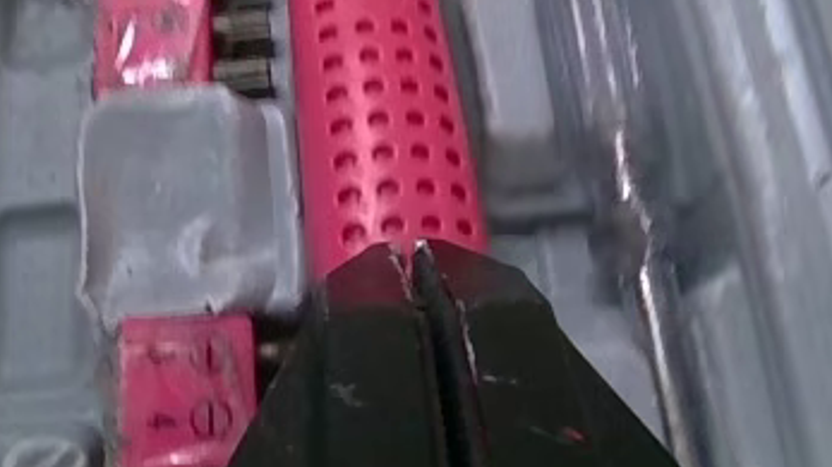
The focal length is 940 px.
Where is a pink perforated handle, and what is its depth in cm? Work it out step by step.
Location: (375, 8)
Edges: (288, 28), (437, 8)
Size in pixels = √((437 − 288)² + (28 − 8)²) = 150 px
True size ≈ 2.1 cm
Distance = focal length × true size ÷ size in pixels = 940 × 2.1 ÷ 150 = 13.2 cm
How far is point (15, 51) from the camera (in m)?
0.14
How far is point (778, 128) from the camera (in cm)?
11.9
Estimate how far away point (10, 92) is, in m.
0.14
